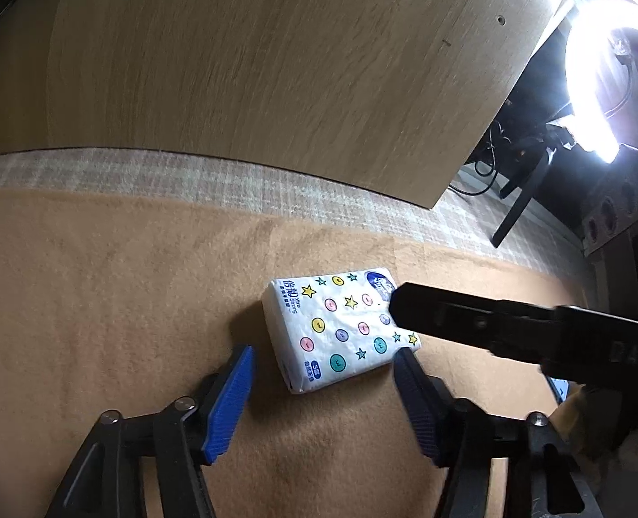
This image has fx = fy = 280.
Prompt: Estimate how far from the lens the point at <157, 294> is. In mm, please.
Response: About 122 millimeters

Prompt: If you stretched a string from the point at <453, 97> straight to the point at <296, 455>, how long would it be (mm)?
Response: About 261 millimeters

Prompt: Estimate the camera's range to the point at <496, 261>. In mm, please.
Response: About 266 millimeters

